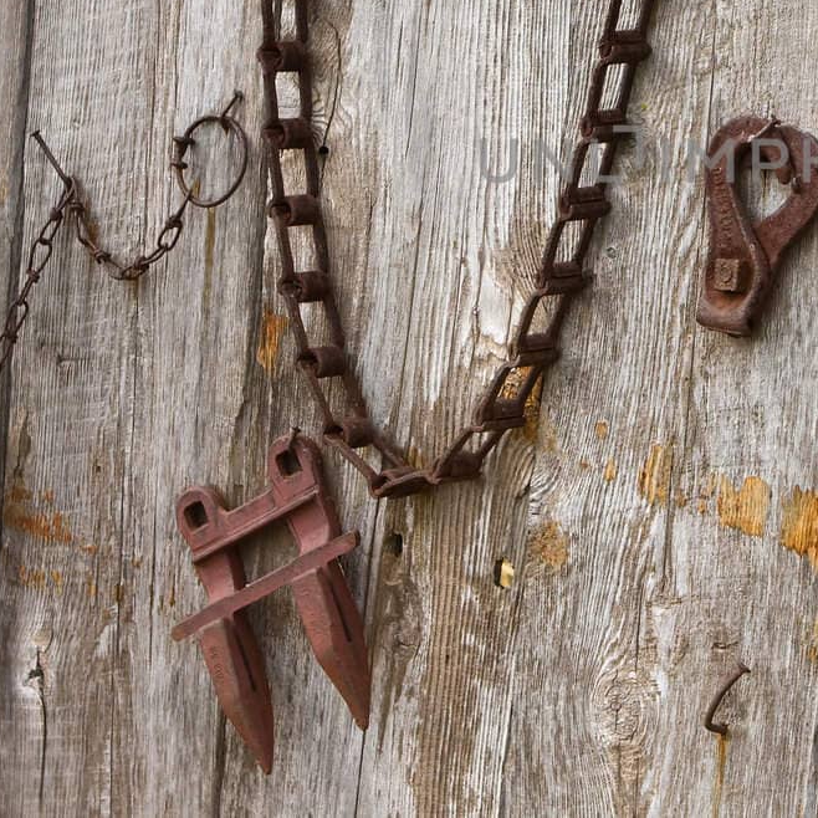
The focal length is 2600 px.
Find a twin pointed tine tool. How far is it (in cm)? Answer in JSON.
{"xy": [294, 574], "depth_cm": 129.6}
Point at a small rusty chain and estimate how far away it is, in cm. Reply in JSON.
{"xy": [303, 144], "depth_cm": 131.9}
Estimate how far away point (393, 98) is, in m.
1.308
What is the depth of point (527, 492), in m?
1.266
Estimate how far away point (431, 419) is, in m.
1.297
